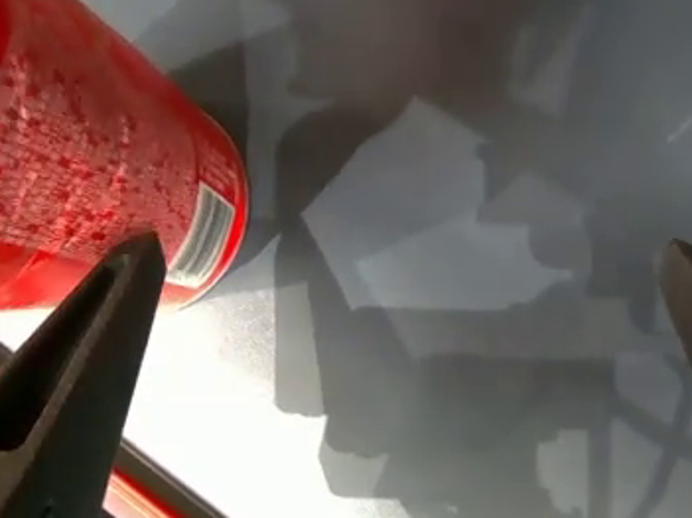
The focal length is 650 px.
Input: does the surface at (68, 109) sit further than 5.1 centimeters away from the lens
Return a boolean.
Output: true
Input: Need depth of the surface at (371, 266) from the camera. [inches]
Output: 8 inches
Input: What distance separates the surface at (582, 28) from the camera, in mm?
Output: 222 millimeters
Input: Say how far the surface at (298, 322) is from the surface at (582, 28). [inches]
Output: 6 inches
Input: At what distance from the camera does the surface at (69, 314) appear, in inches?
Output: 4 inches
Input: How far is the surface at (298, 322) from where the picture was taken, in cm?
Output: 20 centimeters
